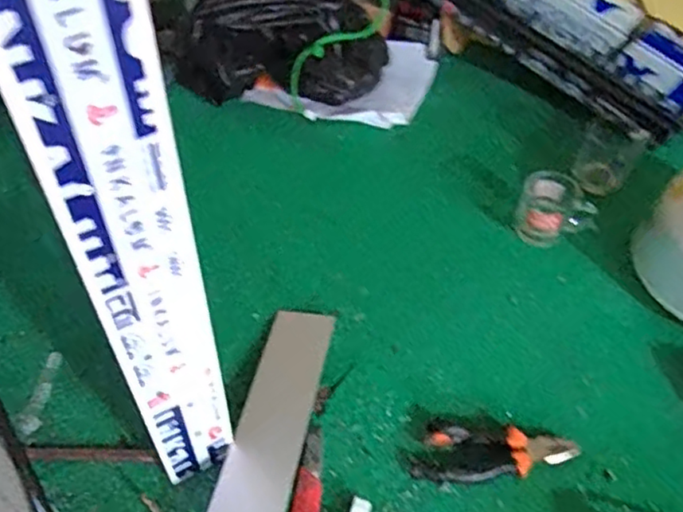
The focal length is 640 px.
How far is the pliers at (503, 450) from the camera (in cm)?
69.9
